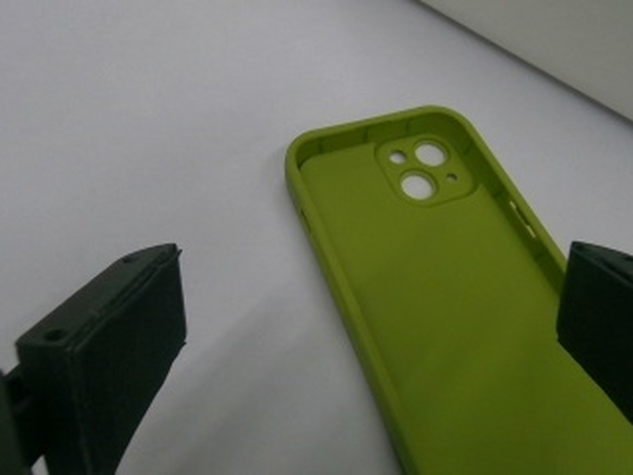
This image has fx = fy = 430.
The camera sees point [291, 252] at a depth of 148 millimeters.
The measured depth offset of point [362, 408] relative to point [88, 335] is 62 millimeters.
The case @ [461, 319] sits 137 millimeters from the camera.
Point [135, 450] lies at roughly 115 millimeters from the camera.
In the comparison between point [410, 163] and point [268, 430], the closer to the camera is point [268, 430].
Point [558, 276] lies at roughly 141 millimeters from the camera.
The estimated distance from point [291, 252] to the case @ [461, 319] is 60 millimeters.
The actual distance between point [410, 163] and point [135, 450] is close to 133 millimeters.
